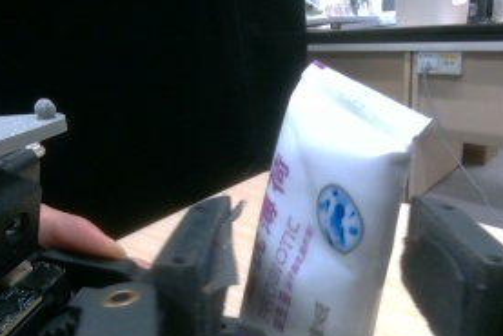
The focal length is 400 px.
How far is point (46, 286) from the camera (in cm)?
13.1
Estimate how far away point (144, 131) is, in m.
1.326
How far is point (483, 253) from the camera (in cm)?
7.1
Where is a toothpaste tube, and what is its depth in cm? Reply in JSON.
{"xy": [351, 131], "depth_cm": 8.1}
